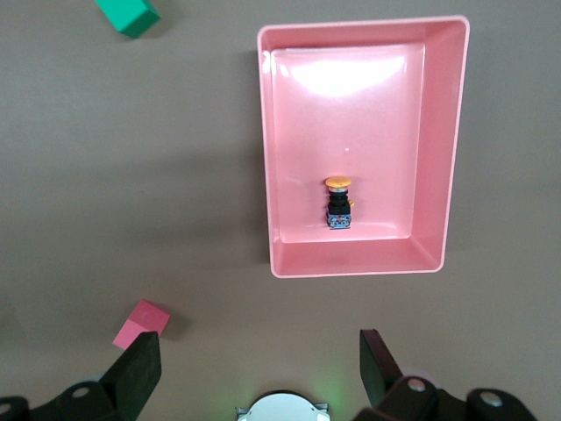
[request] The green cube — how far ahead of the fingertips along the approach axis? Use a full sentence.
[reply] For the fingertips to be even with the green cube, the arm must advance 29.5 centimeters.
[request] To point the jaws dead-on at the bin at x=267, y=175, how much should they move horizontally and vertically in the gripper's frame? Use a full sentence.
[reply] To line the gripper up with the bin at x=267, y=175 in its own frame, it should move 0.5 centimeters left and 7.4 centimeters up.
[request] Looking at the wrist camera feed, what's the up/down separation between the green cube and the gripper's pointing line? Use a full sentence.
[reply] Seen from the wrist camera, the green cube sits off the gripper axis vertically, at 27.5 centimeters up.
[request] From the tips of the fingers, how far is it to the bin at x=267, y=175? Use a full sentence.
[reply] Measured at the fingertips, my distance to the bin is 29.1 centimeters.
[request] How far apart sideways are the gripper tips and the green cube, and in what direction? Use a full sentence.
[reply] The off-center distance of the green cube from the gripper centerline is 17.9 centimeters left.
